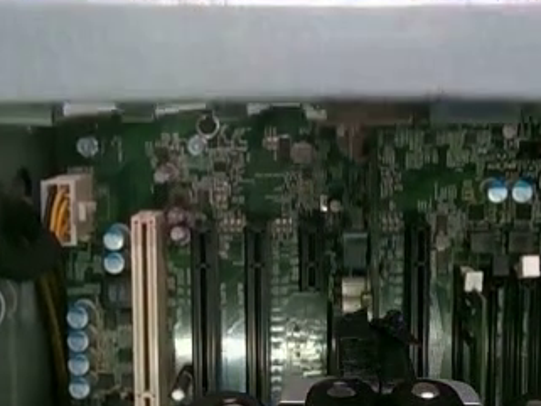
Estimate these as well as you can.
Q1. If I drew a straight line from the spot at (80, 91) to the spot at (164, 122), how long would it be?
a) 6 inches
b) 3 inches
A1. a

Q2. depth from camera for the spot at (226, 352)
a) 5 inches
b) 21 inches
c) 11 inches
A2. c

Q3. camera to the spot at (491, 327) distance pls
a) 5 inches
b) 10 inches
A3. b

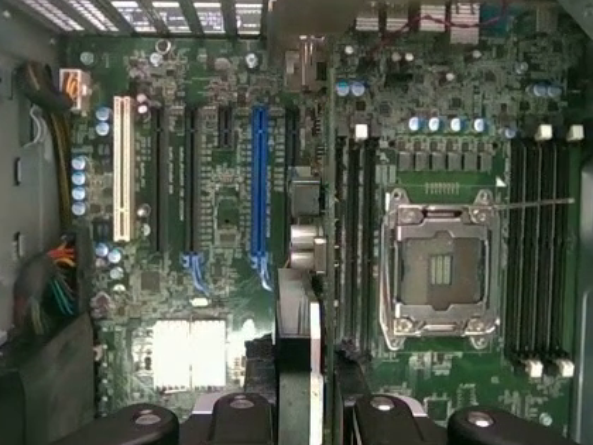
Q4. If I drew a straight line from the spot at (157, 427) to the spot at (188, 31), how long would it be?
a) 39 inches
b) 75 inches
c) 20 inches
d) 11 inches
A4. d

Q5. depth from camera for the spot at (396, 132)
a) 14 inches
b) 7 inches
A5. a

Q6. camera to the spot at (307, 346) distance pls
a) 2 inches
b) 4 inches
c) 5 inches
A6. c

